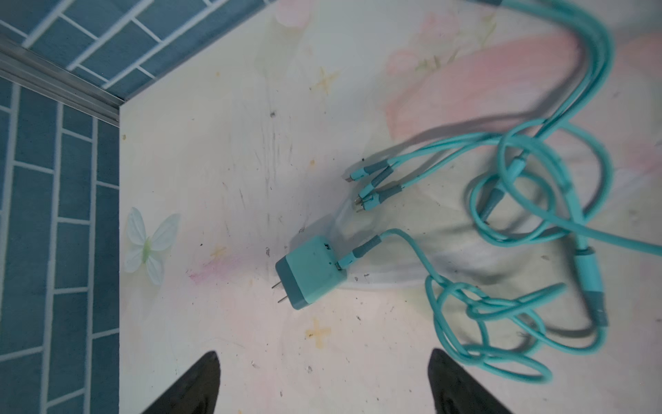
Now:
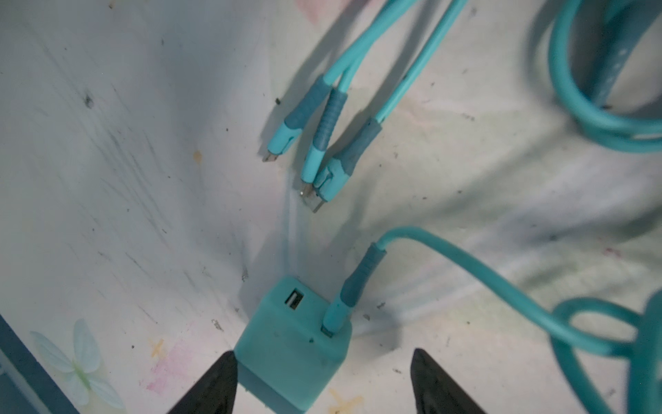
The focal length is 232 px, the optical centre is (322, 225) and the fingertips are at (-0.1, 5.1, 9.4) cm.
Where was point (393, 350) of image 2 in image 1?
[362, 304]
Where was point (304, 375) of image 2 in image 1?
[318, 278]
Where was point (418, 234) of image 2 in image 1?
[404, 234]
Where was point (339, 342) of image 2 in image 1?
[341, 274]
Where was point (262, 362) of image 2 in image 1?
[300, 263]
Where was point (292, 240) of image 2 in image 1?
[337, 222]
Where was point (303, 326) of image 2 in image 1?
[328, 257]
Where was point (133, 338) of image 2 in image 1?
[206, 239]
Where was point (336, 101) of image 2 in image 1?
[388, 171]
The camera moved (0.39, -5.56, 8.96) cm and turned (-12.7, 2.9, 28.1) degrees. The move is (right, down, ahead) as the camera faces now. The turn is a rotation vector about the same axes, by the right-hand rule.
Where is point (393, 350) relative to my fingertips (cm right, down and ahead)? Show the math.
In image 1: (362, 304)
Lens distortion: small
Without the rotation = (362, 304) rotated by (12.7, -2.9, -28.1) degrees = (368, 228)
Shift in y = 228 − 350 = -122 px
Pixels from centre = 228 − 225 = 3 px
Depth = (focal length × move down − pixels from centre × move ahead) ÷ shift = (232 × (-5.56) − 3 × 8.96) ÷ (-122) = (-1289.92 − 26.88) ÷ (-122) = -1316.8 ÷ (-122) = 10.8 cm
Right of the camera ≈ 3.4 cm
Down from the camera ≈ 5.4 cm
From the fingertips = (right, down, depth) − fingertips = (3.4, 5.4, 10.8) − (-0.1, 5.1, 9.4) = (3.5, 0.3, 1.4) cm
Is that point where the fingertips would close? maybe
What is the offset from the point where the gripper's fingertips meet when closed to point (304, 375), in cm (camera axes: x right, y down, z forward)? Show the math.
In image 1: (318, 278)
Lens distortion: small
Without the rotation = (318, 278) rotated by (12.7, -2.9, -28.1) degrees = (320, 226)
Shift in y = 226 − 375 = -149 px
Pixels from centre = 226 − 225 = 1 px
Depth = (focal length × move down − pixels from centre × move ahead) ÷ shift = (232 × (-5.56) − 1 × 8.96) ÷ (-149) = (-1289.92 − 8.96) ÷ (-149) = -1298.88 ÷ (-149) = 8.7 cm
Right of the camera ≈ -0.6 cm
Down from the camera ≈ 5.2 cm
From the fingertips = (right, down, depth) − fingertips = (-0.6, 5.2, 8.7) − (-0.1, 5.1, 9.4) = (-0.5, 0.1, -0.7) cm
Is that point where the fingertips would close? yes
